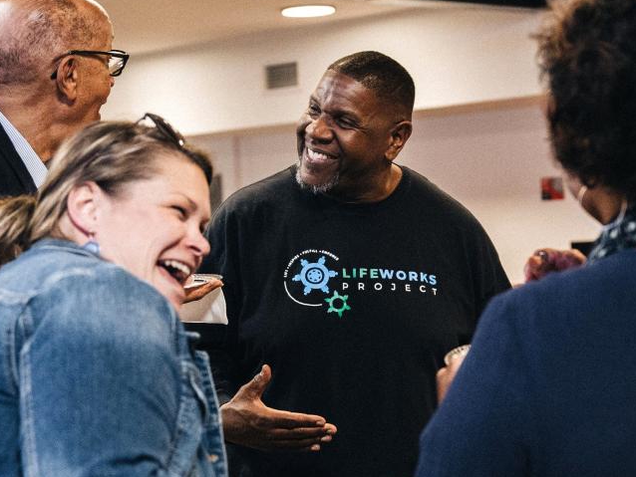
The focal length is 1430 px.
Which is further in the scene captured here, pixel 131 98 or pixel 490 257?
pixel 131 98

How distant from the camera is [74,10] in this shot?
2.48 m

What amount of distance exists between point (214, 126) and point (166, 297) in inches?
335

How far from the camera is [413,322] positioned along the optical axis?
9.48 feet

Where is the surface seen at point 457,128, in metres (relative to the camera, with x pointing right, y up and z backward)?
(0.88, 0.69, -8.99)

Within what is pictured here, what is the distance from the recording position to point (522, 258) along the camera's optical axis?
28.4 feet

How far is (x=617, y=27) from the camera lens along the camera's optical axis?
1332mm

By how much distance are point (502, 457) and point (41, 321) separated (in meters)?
0.50

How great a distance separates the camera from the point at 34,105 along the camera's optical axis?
7.96ft

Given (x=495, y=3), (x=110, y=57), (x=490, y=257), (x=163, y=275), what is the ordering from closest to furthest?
(x=163, y=275)
(x=110, y=57)
(x=490, y=257)
(x=495, y=3)

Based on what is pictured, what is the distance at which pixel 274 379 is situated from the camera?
2884mm

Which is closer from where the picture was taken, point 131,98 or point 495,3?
point 495,3

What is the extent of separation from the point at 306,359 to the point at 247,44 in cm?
706

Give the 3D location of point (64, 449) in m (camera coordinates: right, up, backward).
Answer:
(-0.25, -0.21, -1.42)

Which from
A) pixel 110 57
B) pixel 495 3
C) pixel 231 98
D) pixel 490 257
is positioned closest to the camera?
pixel 110 57

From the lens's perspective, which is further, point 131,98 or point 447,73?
point 131,98

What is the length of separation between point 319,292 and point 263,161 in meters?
7.55

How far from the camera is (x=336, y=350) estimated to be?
285 centimetres

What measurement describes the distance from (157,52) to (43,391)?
927 cm

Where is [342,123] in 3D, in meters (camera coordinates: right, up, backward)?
(0.05, 0.24, -2.97)

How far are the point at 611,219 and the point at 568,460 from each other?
27 centimetres

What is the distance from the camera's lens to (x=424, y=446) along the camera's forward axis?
1334 mm

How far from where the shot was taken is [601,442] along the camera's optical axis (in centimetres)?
126
